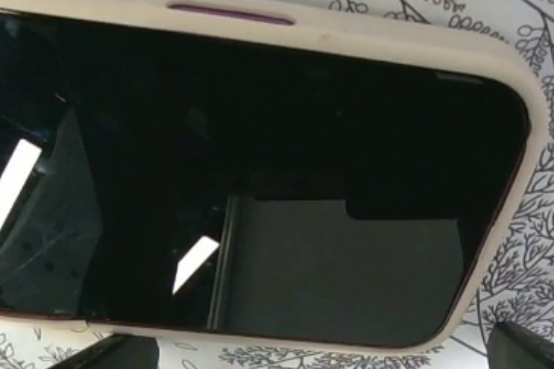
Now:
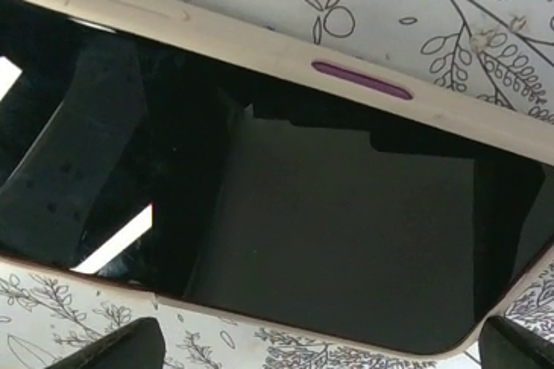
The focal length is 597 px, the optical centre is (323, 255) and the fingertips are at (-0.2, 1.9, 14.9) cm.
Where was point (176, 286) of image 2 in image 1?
[107, 307]
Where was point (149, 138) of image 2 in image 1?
[13, 131]
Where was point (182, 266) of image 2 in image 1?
[103, 282]
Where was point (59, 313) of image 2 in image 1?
[6, 368]
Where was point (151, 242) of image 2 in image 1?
[59, 258]
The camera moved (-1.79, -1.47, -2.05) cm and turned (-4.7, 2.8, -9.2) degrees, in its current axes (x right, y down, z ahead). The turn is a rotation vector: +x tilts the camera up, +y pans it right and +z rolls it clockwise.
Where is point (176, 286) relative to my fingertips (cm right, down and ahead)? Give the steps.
Same point in image 1: (107, 307)
Lens distortion: small
Corrected for the turn = (107, 307) rotated by (4.7, -2.8, 9.2) degrees = (72, 220)
Parallax in x = 72 − 176 = -104 px
Pixels from centre = 72 − 323 = -251 px
Depth = (focal length × move right − pixels from centre × move ahead) ÷ parallax = (597 × (-1.79) − (-251) × (-2.05)) ÷ (-104) = (-1068.63 − 514.55) ÷ (-104) = -1583.18 ÷ (-104) = 15.2 cm
Right of the camera = (x − centre x) × depth ÷ focal length = (176 − 323) × 15.2 ÷ 597 = -3.7 cm
Down from the camera = (y − centre y) × depth ÷ focal length = (286 − 255) × 15.2 ÷ 597 = 0.8 cm
From the fingertips = (right, down, depth) − fingertips = (-3.7, 0.8, 15.2) − (-0.2, 1.9, 14.9) = (-3.5, -1.1, 0.3) cm
Between the fingers? maybe
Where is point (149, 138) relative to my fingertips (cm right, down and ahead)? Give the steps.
Same point in image 1: (13, 131)
Lens distortion: small
Corrected for the turn = (13, 131) rotated by (4.7, -2.8, 9.2) degrees = (-4, 22)
Parallax in x = -4 − 149 = -153 px
Pixels from centre = -4 − 323 = -327 px
Depth = (focal length × move right − pixels from centre × move ahead) ÷ parallax = (597 × (-1.79) − (-327) × (-2.05)) ÷ (-153) = (-1068.63 − 670.35) ÷ (-153) = -1738.98 ÷ (-153) = 11.4 cm
Right of the camera = (x − centre x) × depth ÷ focal length = (149 − 323) × 11.4 ÷ 597 = -3.3 cm
Down from the camera = (y − centre y) × depth ÷ focal length = (138 − 255) × 11.4 ÷ 597 = -2.2 cm
From the fingertips = (right, down, depth) − fingertips = (-3.3, -2.2, 11.4) − (-0.2, 1.9, 14.9) = (-3.1, -4.1, -3.5) cm
Between the fingers? no
